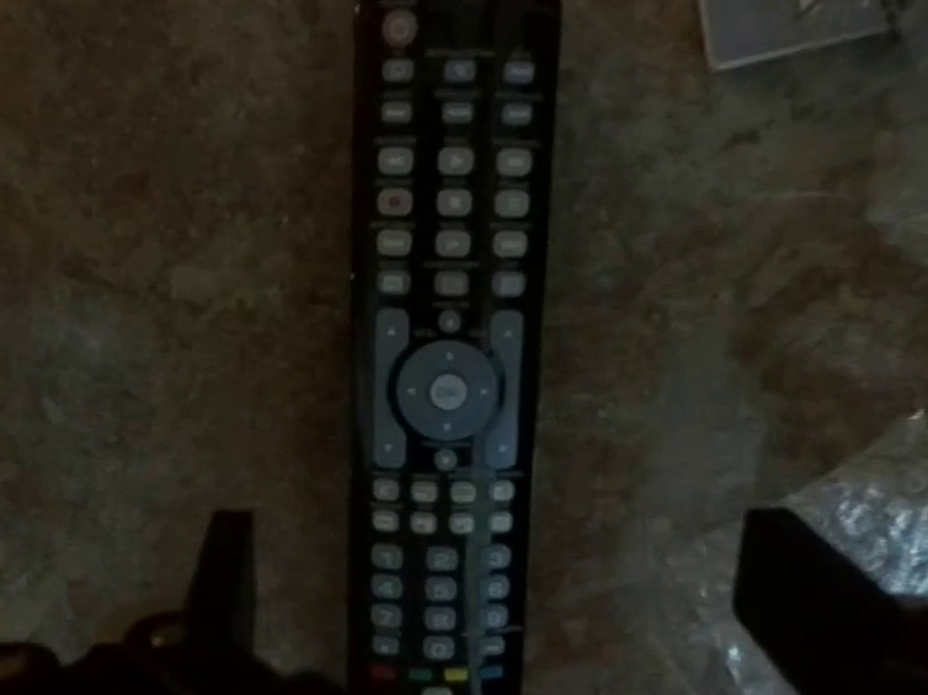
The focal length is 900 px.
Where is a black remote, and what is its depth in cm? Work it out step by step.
Position in the image: (456, 32)
Opposite edges: (354, 354), (537, 357)
Span in the image = sqrt((537 - 354)^2 + (357 - 354)^2) = 183 px
Real span ≈ 4.6 cm
Depth = focal length * real span / span in the image = 900 * 4.6 / 183 = 22.6 cm
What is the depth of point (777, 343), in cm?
25.3
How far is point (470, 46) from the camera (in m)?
0.211
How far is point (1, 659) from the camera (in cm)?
10.6
